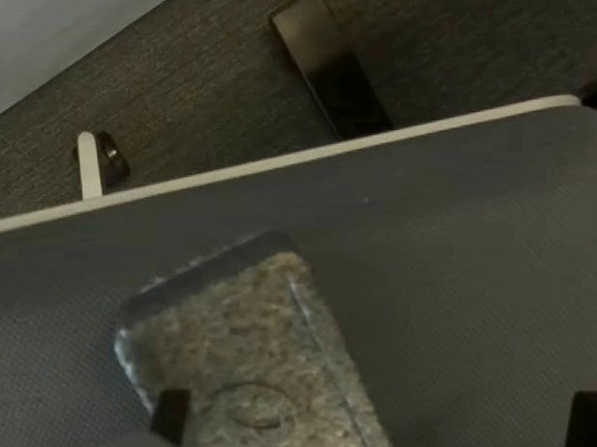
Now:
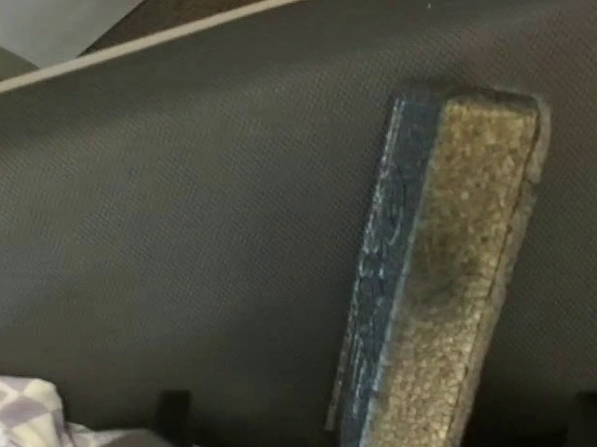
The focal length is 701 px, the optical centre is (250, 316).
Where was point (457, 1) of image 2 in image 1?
[389, 191]
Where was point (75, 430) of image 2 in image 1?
out of view
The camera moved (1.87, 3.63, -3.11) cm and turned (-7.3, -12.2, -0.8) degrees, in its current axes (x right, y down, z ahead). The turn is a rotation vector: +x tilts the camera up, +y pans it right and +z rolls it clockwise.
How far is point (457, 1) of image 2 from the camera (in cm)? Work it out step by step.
Same point in image 1: (389, 191)
Lens distortion: small
Corrected for the turn = (389, 191) rotated by (7.3, 12.2, 0.8) degrees = (564, 87)
Parallax in x = 564 - 457 = 107 px
Pixels from centre = 564 - 250 = 314 px
Depth = (focal length × move right - pixels from centre × move ahead) / parallax = (701 × 1.87 - 314 × (-3.11)) / 107 = (1310.87 - (-976.54)) / 107 = 2287.41 / 107 = 21.4 cm
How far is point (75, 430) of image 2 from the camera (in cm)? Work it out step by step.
Same point in image 1: out of view, so can't triangulate
Depth ≈ 25.9 cm
